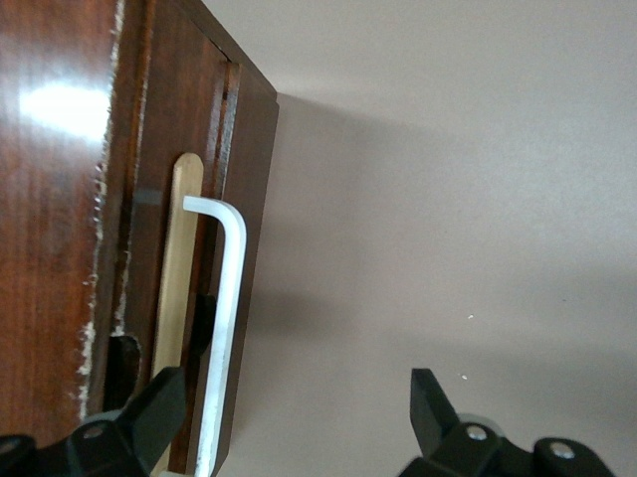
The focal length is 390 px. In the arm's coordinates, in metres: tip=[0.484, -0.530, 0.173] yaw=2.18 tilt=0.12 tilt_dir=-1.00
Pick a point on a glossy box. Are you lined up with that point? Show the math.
Glossy box: pixel (60, 110)
Spot straight below the gripper: (334, 294)
Gap right in the picture ≈ -0.076 m
Gap up in the picture ≈ 0.113 m
Picture right, in the arm's axes = (cos(yaw), sin(yaw)) = (cos(2.18), sin(2.18)) = (-0.572, 0.820)
Picture up, in the arm's axes = (-sin(yaw), cos(yaw)) = (-0.820, -0.572)
Move = gap right * picture right + gap up * picture up = -0.076 * (-0.572, 0.820) + 0.113 * (-0.820, -0.572) = (-0.049, -0.127) m
Target = tip + move = (0.484, -0.530) + (-0.049, -0.127) = (0.435, -0.657) m
Length of the move = sqrt((-0.049)^2 + (-0.127)^2) = 0.136 m
Lined up (within 0.02 m)? 0.136 >= 0.02, so no
